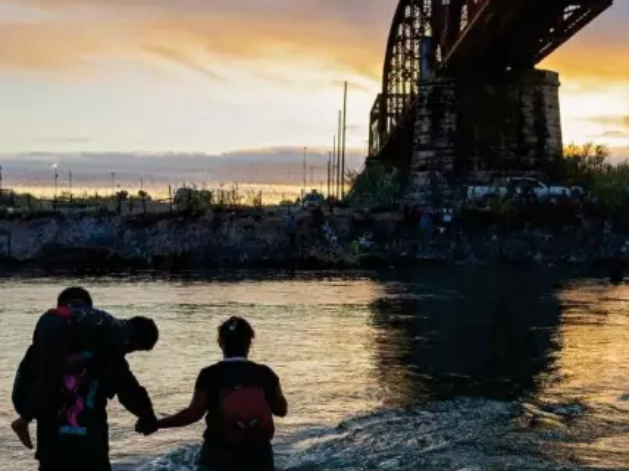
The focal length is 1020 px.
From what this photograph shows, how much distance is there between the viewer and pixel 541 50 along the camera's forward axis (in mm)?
37534

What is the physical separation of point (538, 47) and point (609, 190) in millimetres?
5810

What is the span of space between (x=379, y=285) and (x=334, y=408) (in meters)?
16.6

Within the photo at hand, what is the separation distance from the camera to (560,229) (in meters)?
35.2

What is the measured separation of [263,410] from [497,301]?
51.6 ft

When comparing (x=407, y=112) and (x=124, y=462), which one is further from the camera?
(x=407, y=112)

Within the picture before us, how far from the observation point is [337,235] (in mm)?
35751

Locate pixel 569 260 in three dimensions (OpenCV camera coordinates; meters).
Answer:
(8.57, 0.84, 34.10)

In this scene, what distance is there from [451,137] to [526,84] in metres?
3.66

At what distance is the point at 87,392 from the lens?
21.7 ft

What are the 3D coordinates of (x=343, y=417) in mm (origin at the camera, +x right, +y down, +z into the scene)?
(292, 1847, 10399)

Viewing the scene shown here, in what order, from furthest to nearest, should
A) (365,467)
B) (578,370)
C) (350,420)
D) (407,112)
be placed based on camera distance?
(407,112)
(578,370)
(350,420)
(365,467)

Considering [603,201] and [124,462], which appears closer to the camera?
[124,462]

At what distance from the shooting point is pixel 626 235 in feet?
114

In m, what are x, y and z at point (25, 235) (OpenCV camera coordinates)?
(-10.44, 0.00, 37.49)

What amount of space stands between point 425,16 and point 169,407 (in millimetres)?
57197

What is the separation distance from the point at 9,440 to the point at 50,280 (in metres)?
20.5

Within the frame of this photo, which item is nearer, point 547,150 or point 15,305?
point 15,305

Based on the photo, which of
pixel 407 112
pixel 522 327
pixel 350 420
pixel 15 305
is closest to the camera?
pixel 350 420

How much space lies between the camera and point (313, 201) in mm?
44177

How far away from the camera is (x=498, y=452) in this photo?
883 centimetres

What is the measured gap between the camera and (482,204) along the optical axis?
37052 millimetres

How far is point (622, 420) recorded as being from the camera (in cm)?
1005
